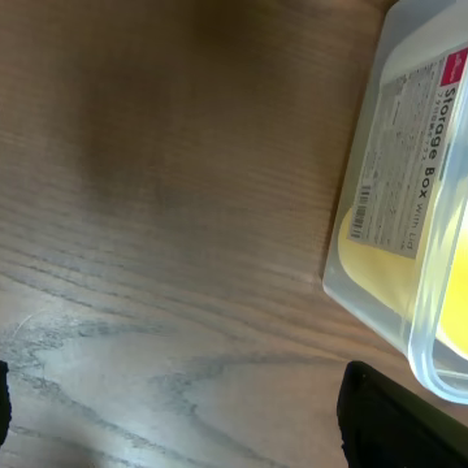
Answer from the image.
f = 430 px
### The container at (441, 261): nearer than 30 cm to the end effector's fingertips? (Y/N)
Y.

